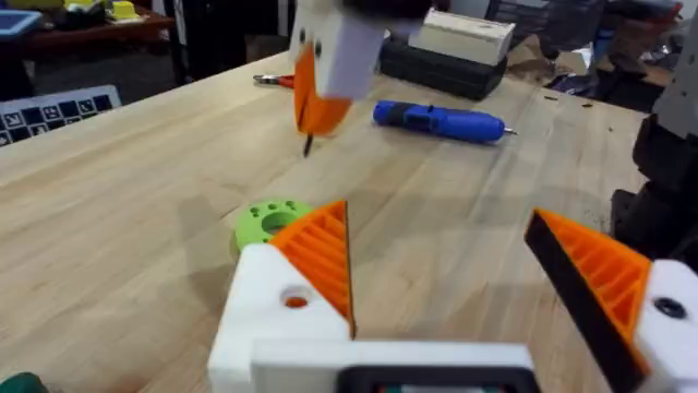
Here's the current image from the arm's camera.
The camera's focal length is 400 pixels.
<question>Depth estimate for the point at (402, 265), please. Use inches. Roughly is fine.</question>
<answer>16 inches</answer>
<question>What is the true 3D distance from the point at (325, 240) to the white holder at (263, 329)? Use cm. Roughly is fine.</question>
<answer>5 centimetres</answer>
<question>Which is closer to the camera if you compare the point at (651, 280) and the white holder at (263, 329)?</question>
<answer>the white holder at (263, 329)</answer>
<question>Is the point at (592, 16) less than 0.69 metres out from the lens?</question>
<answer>no</answer>
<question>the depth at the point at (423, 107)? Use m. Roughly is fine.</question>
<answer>0.63 metres</answer>
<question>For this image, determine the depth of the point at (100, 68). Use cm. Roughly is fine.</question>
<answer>317 centimetres</answer>
